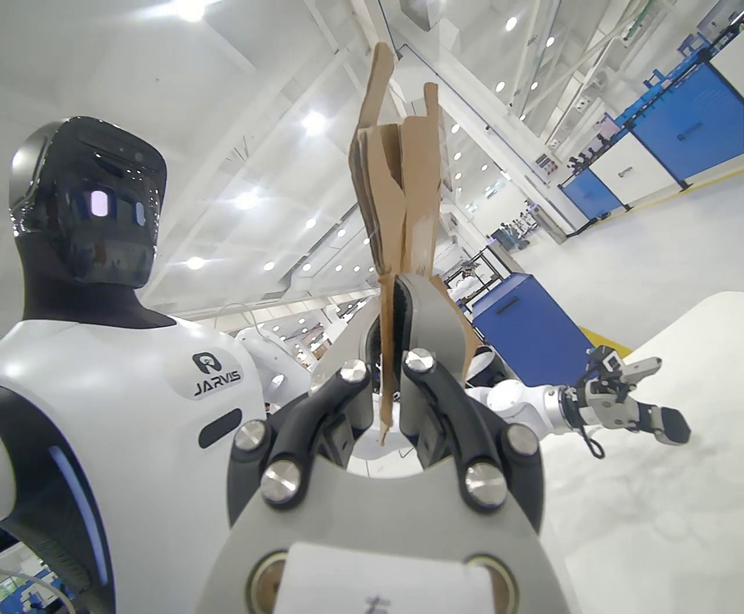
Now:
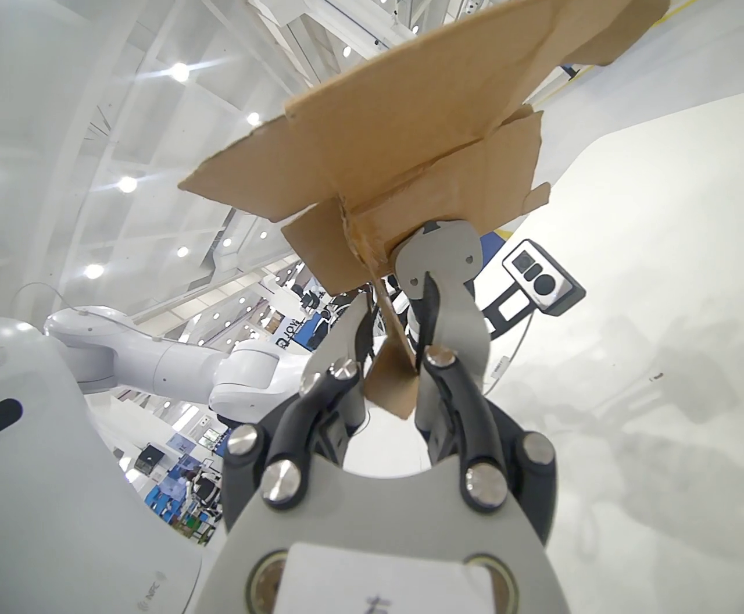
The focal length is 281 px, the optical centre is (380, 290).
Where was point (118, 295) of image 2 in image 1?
[206, 287]
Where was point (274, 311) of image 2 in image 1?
[326, 339]
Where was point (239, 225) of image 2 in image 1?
[321, 254]
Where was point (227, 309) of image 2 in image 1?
[287, 325]
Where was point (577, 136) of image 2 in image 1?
[684, 252]
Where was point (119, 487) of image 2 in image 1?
hidden
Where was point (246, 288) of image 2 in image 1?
[309, 311]
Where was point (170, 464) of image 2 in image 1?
hidden
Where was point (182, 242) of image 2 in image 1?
[271, 257]
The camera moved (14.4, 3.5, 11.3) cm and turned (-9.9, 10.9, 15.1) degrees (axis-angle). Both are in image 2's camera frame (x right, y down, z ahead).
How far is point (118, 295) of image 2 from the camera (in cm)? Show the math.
Match in image 1: (206, 287)
Lens distortion: too large to triangulate
Estimated depth ~ 445.0 cm
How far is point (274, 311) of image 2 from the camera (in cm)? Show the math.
Match in image 1: (326, 339)
Lens distortion: small
Corrected for the turn = (326, 339) rotated by (9.9, -10.9, -15.1) degrees = (279, 312)
Disparity in x = 279 - 274 = 5 px, too small to triangulate
Estimated depth ~ 621.9 cm
